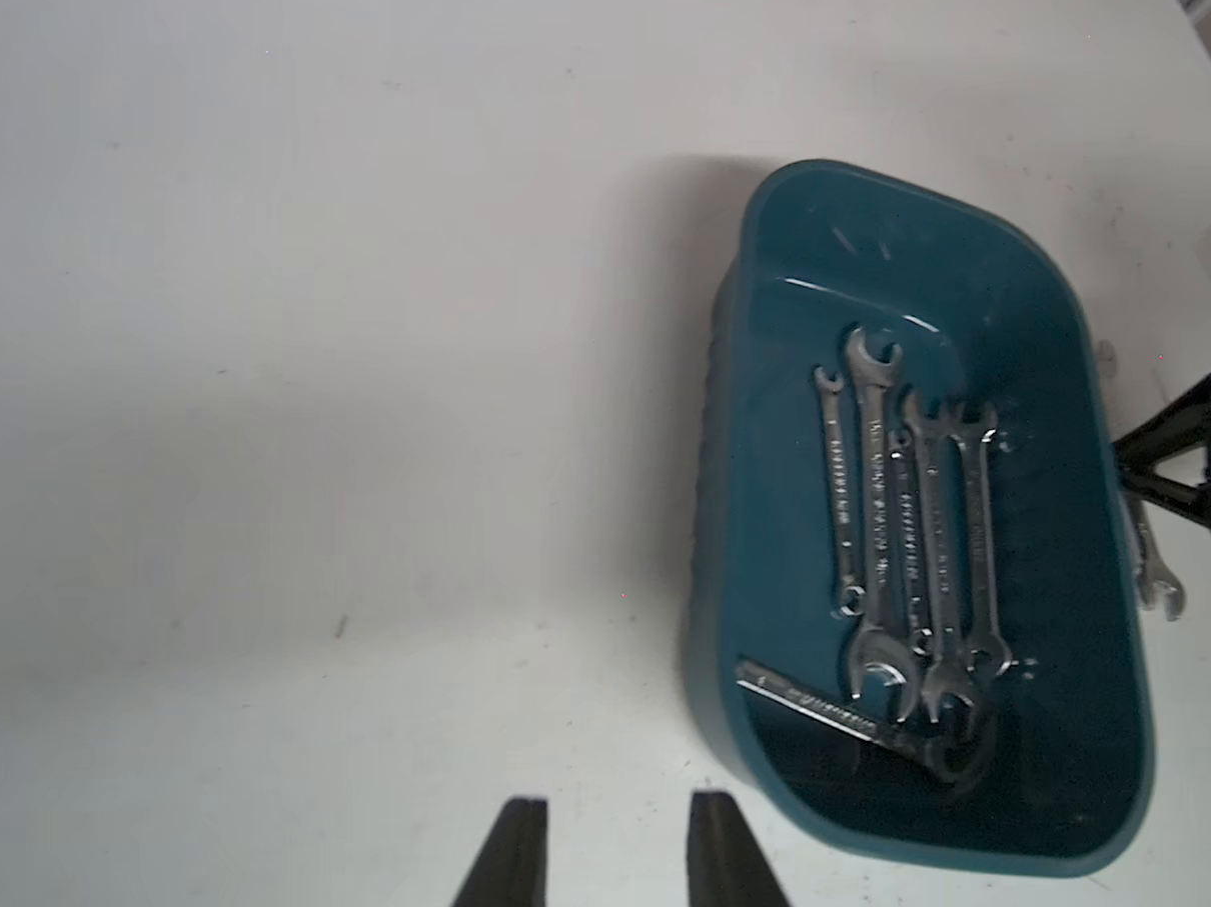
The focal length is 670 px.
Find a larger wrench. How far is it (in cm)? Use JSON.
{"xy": [878, 653], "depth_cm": 27.9}
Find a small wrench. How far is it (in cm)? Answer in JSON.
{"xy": [825, 378], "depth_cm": 32.4}
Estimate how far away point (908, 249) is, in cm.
32.2
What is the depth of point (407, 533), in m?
0.251
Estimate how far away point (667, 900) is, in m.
0.234
